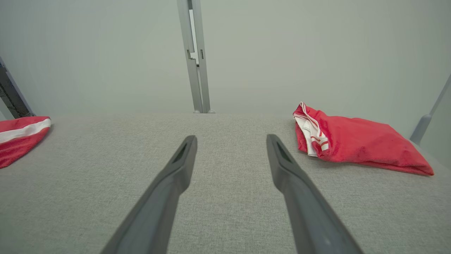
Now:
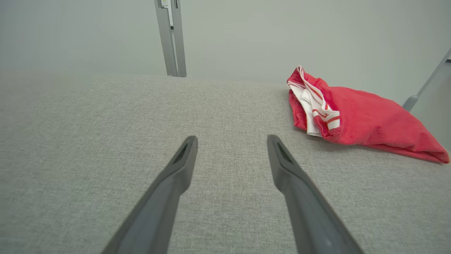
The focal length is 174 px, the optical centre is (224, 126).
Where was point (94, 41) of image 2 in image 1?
[137, 86]
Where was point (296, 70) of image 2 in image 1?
[300, 105]
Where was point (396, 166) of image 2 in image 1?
[383, 178]
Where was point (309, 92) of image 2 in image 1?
[310, 122]
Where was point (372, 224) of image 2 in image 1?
[356, 219]
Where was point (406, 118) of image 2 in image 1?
[391, 139]
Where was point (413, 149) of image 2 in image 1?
[399, 164]
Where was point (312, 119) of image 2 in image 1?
[310, 143]
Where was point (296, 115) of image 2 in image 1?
[300, 141]
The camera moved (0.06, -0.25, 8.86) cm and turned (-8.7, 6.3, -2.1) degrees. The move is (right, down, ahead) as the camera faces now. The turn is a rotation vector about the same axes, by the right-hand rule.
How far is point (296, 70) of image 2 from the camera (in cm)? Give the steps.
Match in image 1: (300, 105)
Lens distortion: small
With the camera's turn undone = (300, 105) rotated by (8.7, -6.3, 2.1) degrees = (281, 81)
Disparity in x = 281 - 296 = -15 px
Pixels from centre = 281 - 224 = 57 px
Depth = (focal length × move right - pixels from centre × move ahead) / disparity = (174 × 0.06 - 57 × 8.86) / (-15) = (10.44 - 505.02) / (-15) = -494.58 / (-15) = 33.0 cm
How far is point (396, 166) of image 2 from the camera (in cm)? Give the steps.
Match in image 1: (383, 178)
Lens distortion: too large to triangulate
Depth ≈ 20.5 cm
